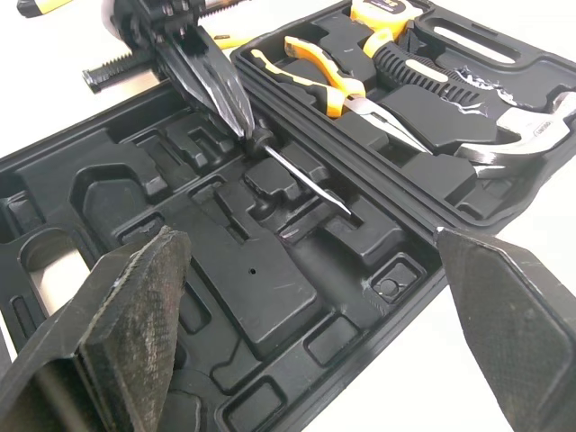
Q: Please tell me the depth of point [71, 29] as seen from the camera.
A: 14.4 in
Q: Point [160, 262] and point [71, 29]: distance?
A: 16.0 in
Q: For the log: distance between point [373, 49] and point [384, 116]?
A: 3.1 in
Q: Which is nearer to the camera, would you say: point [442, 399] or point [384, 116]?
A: Point [442, 399]
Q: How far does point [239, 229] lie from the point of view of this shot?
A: 7.6 in
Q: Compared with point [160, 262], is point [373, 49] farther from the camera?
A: Yes
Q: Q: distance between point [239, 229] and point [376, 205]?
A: 3.0 in
